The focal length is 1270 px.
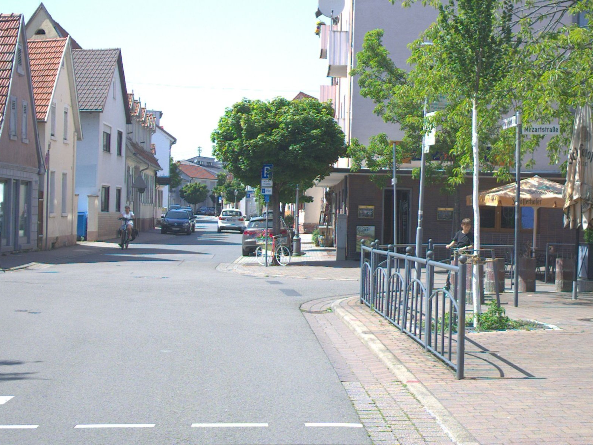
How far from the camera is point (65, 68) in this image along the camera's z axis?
46.4 metres

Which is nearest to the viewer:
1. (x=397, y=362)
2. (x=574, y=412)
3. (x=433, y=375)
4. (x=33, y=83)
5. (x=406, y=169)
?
(x=574, y=412)

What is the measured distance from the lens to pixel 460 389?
10.3 m

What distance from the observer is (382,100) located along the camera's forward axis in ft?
132

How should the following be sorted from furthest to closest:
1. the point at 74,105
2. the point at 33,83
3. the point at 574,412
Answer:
the point at 74,105, the point at 33,83, the point at 574,412

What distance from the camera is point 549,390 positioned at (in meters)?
10.2

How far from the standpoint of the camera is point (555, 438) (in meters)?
8.03

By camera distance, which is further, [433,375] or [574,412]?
[433,375]

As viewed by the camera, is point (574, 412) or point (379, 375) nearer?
point (574, 412)

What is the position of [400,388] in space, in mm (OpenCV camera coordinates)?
(866, 1375, 10619)

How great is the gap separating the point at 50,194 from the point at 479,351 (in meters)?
33.0

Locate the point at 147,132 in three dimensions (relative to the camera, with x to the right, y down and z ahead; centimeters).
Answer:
(-873, -523, 7425)

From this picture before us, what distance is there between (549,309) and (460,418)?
10202mm

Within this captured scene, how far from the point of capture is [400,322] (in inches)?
631

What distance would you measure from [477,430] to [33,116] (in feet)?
113

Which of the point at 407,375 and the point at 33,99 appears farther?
the point at 33,99

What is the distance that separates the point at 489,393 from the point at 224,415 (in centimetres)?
225

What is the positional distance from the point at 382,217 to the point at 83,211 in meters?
15.1

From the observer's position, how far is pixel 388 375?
38.0 ft

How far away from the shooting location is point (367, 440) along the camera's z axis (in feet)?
26.8

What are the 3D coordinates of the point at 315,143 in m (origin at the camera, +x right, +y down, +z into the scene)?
(0.57, -2.29, 37.08)

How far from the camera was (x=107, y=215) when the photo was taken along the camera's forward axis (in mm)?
56596

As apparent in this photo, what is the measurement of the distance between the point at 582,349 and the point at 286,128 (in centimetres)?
2488
